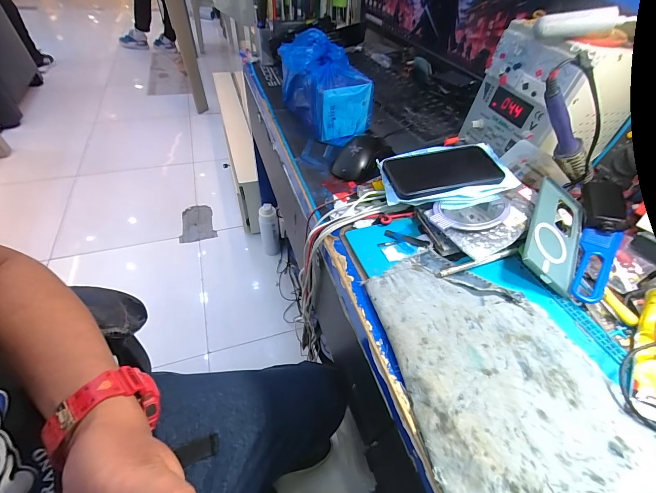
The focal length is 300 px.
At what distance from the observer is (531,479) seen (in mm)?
242

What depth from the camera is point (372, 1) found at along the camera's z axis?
33.48 inches

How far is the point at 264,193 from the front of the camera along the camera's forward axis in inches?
51.72

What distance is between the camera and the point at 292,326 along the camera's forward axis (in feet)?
3.834

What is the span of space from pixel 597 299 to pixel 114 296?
0.630 meters

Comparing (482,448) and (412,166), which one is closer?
(482,448)

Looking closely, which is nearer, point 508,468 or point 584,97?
point 508,468

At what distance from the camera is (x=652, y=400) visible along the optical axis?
0.280 meters

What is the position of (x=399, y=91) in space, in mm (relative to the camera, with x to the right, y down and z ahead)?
(155, -334, 654)

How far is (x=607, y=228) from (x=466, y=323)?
0.252 m

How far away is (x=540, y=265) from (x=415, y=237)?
0.487 feet

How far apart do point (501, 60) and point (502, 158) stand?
0.469ft

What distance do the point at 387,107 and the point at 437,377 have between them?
53.3 centimetres

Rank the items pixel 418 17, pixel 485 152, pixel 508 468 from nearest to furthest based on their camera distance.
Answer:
pixel 508 468
pixel 485 152
pixel 418 17

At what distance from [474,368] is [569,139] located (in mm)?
321

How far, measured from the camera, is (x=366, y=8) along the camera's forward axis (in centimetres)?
88.5

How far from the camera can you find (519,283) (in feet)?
1.234

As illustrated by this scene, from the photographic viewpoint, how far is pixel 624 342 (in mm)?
324

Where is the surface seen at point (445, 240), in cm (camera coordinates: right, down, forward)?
(15.3, -0.8, 39.4)

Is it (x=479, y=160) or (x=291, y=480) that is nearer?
(x=479, y=160)

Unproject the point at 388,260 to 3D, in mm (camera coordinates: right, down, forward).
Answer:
(78, 17, 388)

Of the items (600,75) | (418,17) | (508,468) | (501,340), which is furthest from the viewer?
(418,17)

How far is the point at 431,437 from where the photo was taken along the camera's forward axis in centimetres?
26.1
